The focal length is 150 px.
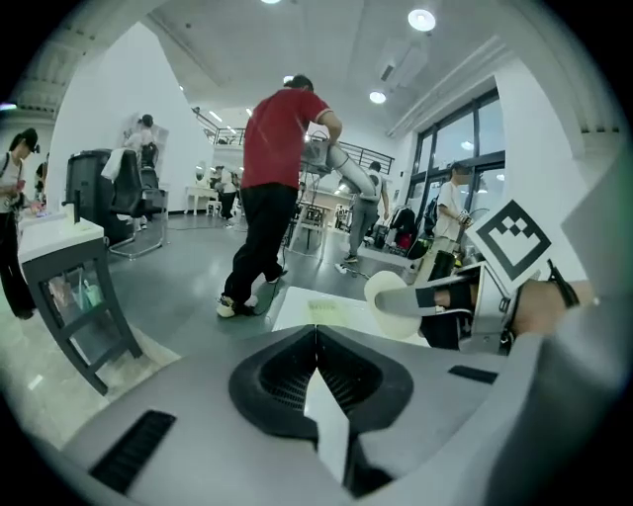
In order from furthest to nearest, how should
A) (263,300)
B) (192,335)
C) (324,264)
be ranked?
(324,264) > (263,300) > (192,335)

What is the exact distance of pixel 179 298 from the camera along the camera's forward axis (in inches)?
31.79

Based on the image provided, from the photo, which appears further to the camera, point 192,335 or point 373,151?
point 373,151

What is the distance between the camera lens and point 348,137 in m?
5.277

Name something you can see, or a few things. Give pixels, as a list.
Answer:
- pale rounded disc (393, 323)

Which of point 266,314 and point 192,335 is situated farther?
point 266,314

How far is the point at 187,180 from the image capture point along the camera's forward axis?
297.9 centimetres

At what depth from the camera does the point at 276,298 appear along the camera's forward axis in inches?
45.36

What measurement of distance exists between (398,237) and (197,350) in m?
5.076

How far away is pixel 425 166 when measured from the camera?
390.9cm

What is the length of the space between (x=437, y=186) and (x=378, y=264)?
3133 millimetres

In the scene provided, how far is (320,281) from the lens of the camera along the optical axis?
63.75 inches

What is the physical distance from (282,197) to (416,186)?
557.7 cm

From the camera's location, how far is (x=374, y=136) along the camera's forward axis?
517.1 cm

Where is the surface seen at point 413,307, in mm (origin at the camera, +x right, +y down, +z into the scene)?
(108, 62, 142)

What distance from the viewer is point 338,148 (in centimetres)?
85.4

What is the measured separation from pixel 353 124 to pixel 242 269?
729.8 centimetres

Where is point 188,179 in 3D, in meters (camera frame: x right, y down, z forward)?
(-3.373, -1.933, 2.999)
